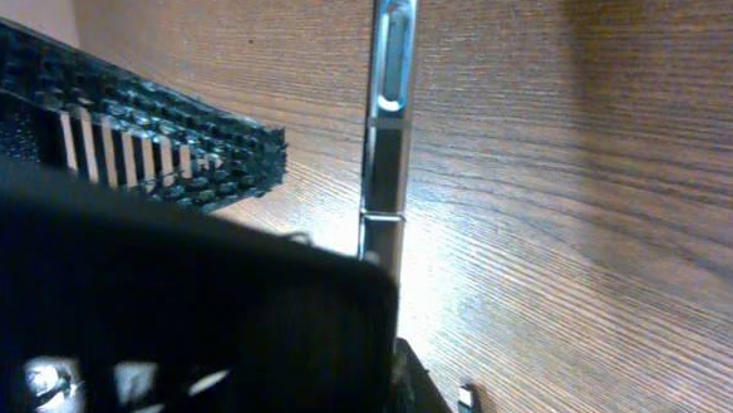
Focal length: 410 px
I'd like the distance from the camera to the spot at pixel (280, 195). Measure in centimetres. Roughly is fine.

~27 centimeters.

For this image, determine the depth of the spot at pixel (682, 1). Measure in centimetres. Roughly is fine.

~11 centimeters.

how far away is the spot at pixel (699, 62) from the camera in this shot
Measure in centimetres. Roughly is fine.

~11 centimeters.

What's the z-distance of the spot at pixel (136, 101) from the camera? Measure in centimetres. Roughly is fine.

~10 centimeters.

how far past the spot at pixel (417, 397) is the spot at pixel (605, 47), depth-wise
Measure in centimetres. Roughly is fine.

~6 centimeters.

